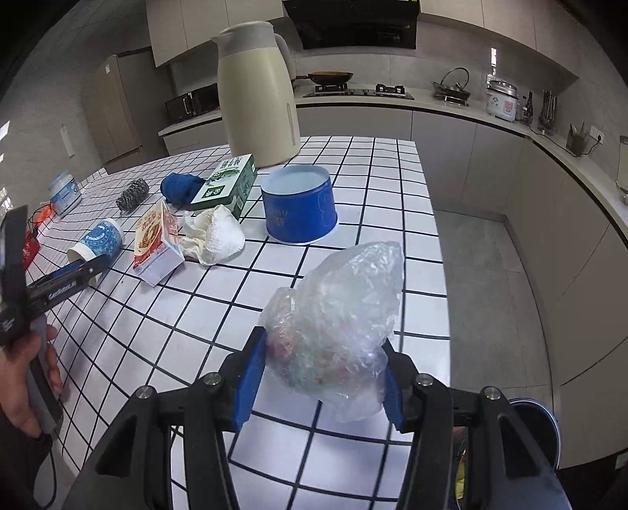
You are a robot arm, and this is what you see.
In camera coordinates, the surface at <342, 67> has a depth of 139 centimetres.
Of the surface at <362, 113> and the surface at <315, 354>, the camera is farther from the surface at <362, 113>.
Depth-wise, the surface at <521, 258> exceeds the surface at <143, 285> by 98 centimetres.
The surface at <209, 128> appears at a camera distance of 150 centimetres.
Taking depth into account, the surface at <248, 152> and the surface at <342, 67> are 179 centimetres apart.
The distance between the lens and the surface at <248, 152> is 34 centimetres.
